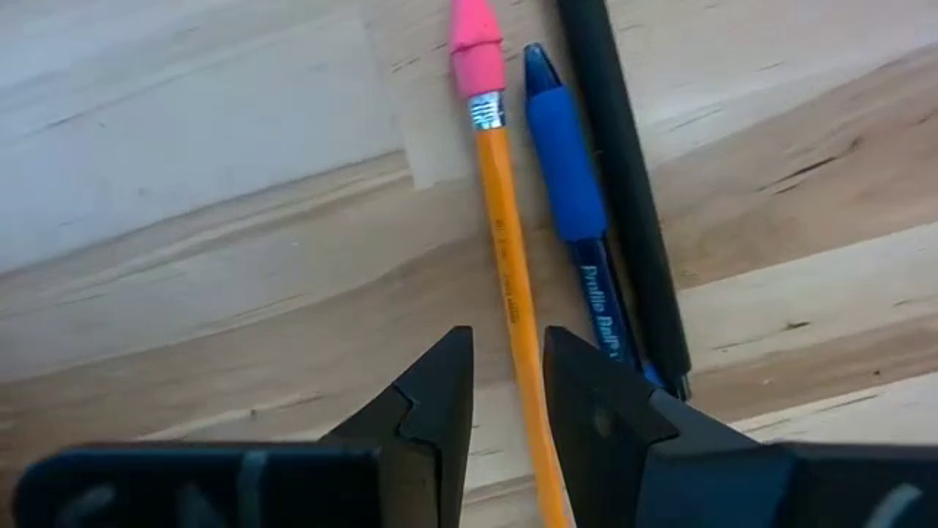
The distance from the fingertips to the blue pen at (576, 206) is 3.6 cm.
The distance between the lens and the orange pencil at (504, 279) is 11.5 cm.
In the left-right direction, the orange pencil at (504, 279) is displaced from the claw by 0.2 cm left.
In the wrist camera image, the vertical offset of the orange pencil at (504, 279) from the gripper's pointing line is 1.4 cm up.
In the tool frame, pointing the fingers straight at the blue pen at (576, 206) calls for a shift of 1.4 cm right and 3.1 cm up.
